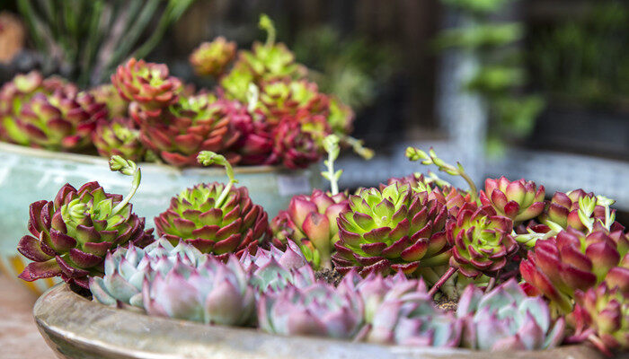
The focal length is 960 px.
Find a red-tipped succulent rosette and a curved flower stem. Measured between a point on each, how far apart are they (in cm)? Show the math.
Red-tipped succulent rosette: pixel (79, 232), depth ≈ 55.3 cm
Curved flower stem: pixel (442, 167), depth ≈ 59.9 cm
Difference across the image ≈ 21.8 cm
Depth difference = 59.9 - 55.3 = 4.6 cm
Total distance = √(difference across the image² + depth difference²) = √(21.8² + 4.6²) = 22.3 cm
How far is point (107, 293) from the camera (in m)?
0.517
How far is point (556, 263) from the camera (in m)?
0.498
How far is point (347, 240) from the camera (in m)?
0.555
